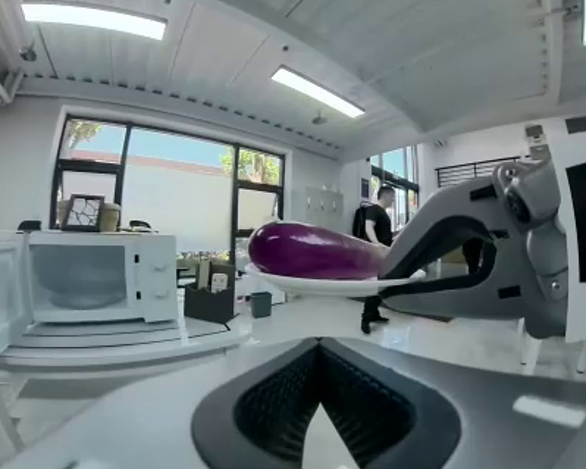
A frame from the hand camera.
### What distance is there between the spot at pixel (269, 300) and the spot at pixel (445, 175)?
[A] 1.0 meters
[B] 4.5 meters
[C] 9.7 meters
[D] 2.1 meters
[B] 4.5 meters

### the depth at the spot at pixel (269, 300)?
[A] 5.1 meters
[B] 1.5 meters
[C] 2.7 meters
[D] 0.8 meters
[C] 2.7 meters

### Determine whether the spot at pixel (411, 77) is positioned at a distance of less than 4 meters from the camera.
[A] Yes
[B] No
[A] Yes

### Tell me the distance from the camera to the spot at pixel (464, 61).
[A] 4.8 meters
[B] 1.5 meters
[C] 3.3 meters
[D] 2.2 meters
[B] 1.5 meters

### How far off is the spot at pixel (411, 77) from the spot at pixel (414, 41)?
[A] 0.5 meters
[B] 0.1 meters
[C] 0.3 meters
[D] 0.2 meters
[A] 0.5 meters

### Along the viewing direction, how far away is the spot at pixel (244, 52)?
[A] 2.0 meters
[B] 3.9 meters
[A] 2.0 meters

